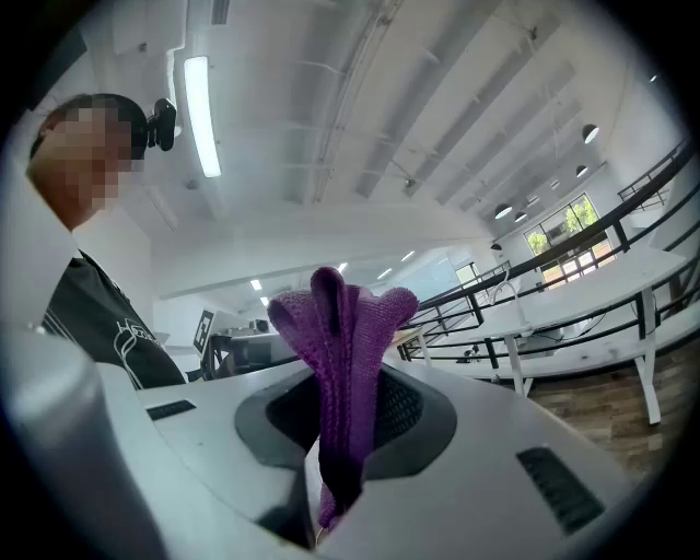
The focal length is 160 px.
Measured in 3D, the distance from the spot at pixel (235,237) to the spot at pixel (234,165) is 1.12 m.
The depth of the spot at pixel (314,245) is 2.87 m.
From the look of it, the spot at pixel (234,165) is 1.72 m from the camera.
